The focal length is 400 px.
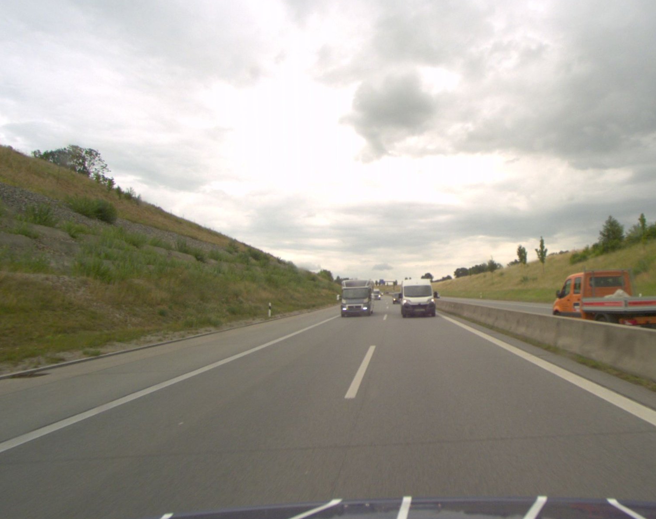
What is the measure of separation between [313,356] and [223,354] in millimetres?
3163

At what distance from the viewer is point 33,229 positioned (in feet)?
96.4

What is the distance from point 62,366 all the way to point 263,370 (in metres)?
5.65

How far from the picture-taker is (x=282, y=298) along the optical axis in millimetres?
42686

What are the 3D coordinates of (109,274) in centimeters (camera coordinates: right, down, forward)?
(-1041, 93, 2256)

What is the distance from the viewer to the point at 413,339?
1354 centimetres

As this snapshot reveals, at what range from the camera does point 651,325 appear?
9162 mm

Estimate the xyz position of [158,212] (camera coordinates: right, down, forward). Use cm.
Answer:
(-2976, -798, 8324)

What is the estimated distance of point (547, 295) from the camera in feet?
155

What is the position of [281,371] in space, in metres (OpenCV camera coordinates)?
(-0.93, 2.55, 9.21)

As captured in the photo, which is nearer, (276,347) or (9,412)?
(9,412)

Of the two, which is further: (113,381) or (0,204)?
(0,204)

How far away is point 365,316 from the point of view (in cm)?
2818

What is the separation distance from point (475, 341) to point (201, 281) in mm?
23188

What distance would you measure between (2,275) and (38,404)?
11.3 m

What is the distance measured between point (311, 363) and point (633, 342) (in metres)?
6.98

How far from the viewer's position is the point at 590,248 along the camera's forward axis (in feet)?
201

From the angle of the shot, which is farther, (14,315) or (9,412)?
(14,315)

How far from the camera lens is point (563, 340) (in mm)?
8686

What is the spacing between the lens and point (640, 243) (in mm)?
47425

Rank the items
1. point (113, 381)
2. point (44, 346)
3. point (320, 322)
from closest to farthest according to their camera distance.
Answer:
point (113, 381), point (44, 346), point (320, 322)

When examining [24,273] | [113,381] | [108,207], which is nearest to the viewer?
[113,381]

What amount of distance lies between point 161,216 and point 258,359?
77065 mm
